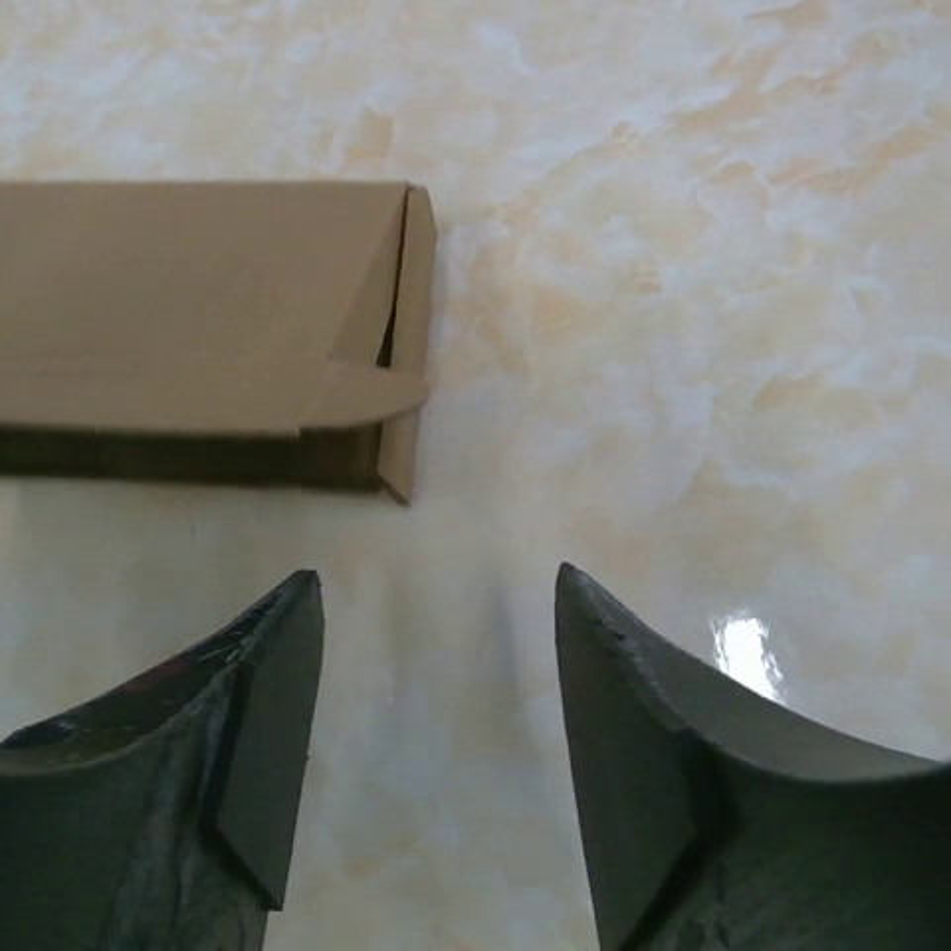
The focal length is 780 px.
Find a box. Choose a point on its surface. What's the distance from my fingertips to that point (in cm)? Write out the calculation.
Where the fingertips would meet: at (440, 587), depth ≈ 14.9 cm
Box: at (207, 331), depth ≈ 16.6 cm
Ahead = object depth − fingertip depth = 16.6 − 14.9 = 1.7 cm
Right of the fingertips ≈ -5.0 cm
Down from the fingertips ≈ -5.2 cm
Straight-line distance = √(ahead² + right² + down²) = √(1.7² + (-5.0)² + (-5.2)²) = 7.4 cm
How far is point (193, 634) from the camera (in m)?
0.210
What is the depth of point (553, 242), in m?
0.229
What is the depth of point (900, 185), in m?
0.223
